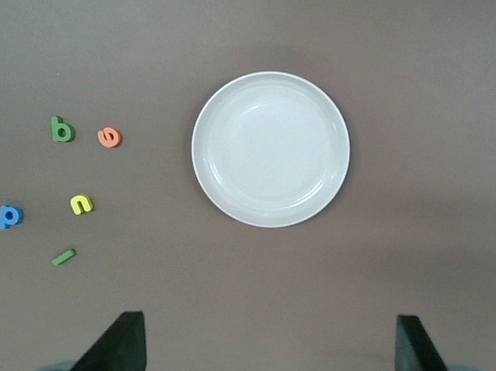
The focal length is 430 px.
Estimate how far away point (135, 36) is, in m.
0.531
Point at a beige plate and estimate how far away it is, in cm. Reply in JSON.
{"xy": [270, 149], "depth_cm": 55.6}
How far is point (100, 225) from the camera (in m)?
0.576
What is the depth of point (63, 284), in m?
0.592
